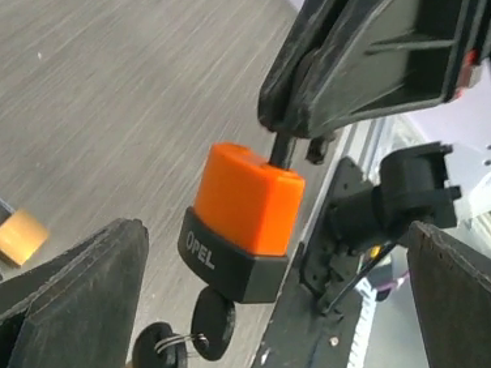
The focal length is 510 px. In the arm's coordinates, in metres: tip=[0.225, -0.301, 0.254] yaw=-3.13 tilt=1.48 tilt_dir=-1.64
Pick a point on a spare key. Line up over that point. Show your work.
Spare key: pixel (161, 362)
Going straight down, the gripper lands at: (256, 241)
Error right in the image ≈ 0.011 m (measured in the arm's xy plane; from this camera angle, the point appears left of the landing spot)
Error up in the image ≈ -0.023 m
Image right, in the arm's axes = (cos(yaw), sin(yaw)) = (cos(-3.13), sin(-3.13)) = (-1.000, -0.012)
Image up, in the arm's axes = (-sin(yaw), cos(yaw)) = (0.012, -1.000)
Move = error right × image right + error up × image up = 0.011 × (-1.000, -0.012) + (-0.023) × (0.012, -1.000) = (-0.011, 0.023) m
Target = tip + move = (0.225, -0.301) + (-0.011, 0.023) = (0.214, -0.278) m
Distance to move = √((-0.011)² + 0.023²) = 0.025 m
Already lined up (within 0.02 m)? 0.025 ≥ 0.02, so no
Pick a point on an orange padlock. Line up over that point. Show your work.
Orange padlock: pixel (242, 223)
Going straight down, the gripper lands at: (256, 241)
Error right in the image ≈ -0.004 m
Error up in the image ≈ 0.006 m
Image right, in the arm's axes = (cos(yaw), sin(yaw)) = (cos(-3.13), sin(-3.13)) = (-1.000, -0.012)
Image up, in the arm's axes = (-sin(yaw), cos(yaw)) = (0.012, -1.000)
Move = error right × image right + error up × image up = -0.004 × (-1.000, -0.012) + 0.006 × (0.012, -1.000) = (0.004, -0.006) m
Target = tip + move = (0.225, -0.301) + (0.004, -0.006) = (0.229, -0.307) m
Distance to move = √(0.004² + (-0.006)²) = 0.007 m
Already lined up (within 0.02 m)? 0.007 < 0.02, so yes
